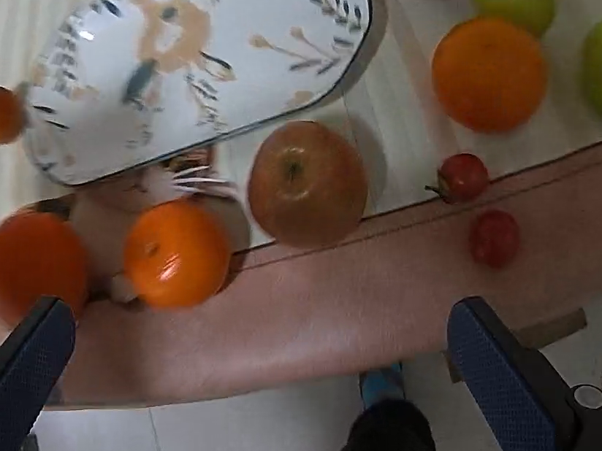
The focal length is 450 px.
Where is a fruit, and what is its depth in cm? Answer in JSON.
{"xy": [309, 184], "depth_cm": 21.1}
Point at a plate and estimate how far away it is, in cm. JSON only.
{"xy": [245, 29], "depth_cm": 30.5}
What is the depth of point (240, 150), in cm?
28.7
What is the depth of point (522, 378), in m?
0.071
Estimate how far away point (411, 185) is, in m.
0.247
